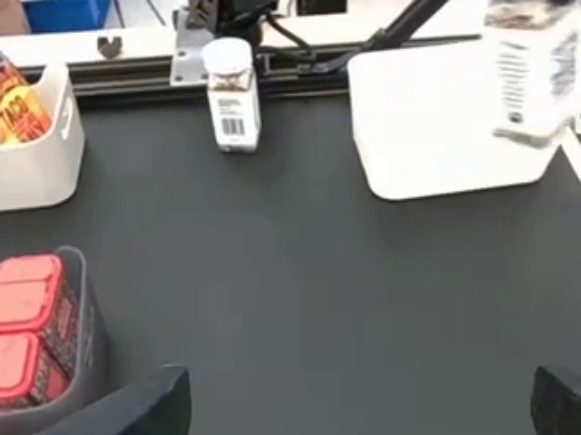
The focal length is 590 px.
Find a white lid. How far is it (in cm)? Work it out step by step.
Position in the image: (230, 49)
Edge pixels: (202, 55), (251, 55)
Span in pixels = 251 - 202 = 49 px
True span ≈ 4.6 cm
Depth = focal length × true span / span in pixels = 590 × 4.6 / 49 = 55.4 cm
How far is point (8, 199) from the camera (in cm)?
57.1
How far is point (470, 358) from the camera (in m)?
0.47
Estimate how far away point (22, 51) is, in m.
0.76
